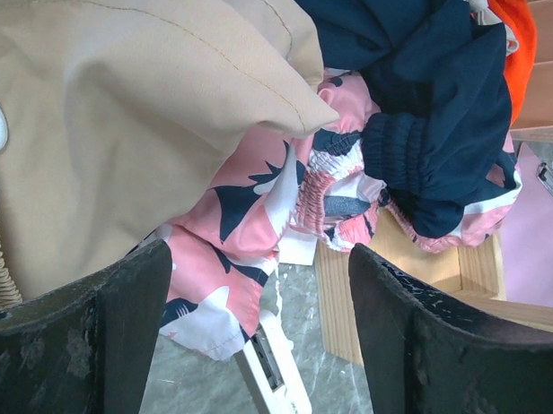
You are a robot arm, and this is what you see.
**From the middle of the image, which direction, left or right, should a sideways sweep go so that it reaches the border having never met the tan garment at (131,73)?**
Right.

**To get the tan garment at (131,73) out of the picture by the shortest sideways route, do I slide it left or right?**
Left.

